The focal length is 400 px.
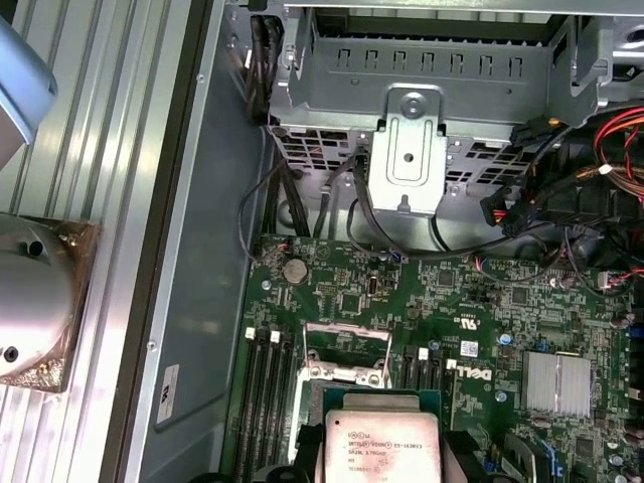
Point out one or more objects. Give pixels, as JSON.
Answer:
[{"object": "cpu cover", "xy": [346, 332]}, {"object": "motherboard", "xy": [453, 303]}, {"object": "drive cage", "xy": [414, 101]}]

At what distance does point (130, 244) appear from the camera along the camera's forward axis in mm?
297

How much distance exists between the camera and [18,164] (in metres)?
0.32

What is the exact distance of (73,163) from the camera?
318 millimetres

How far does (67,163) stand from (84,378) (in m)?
0.17

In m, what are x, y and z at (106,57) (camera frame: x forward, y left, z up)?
(0.331, 0.182, 0.159)

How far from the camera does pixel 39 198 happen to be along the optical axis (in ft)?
1.03

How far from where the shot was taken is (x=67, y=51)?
0.33 metres

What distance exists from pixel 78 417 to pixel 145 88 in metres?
0.26

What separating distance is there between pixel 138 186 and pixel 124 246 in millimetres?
48

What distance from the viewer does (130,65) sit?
32.9 cm

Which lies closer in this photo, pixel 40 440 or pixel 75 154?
pixel 40 440

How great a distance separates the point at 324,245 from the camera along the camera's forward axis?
11.23 inches

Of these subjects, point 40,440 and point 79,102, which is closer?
point 40,440

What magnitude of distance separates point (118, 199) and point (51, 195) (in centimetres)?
5.8

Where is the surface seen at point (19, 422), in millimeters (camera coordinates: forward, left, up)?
(288, 221, -128)

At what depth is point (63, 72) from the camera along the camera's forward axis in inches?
12.83
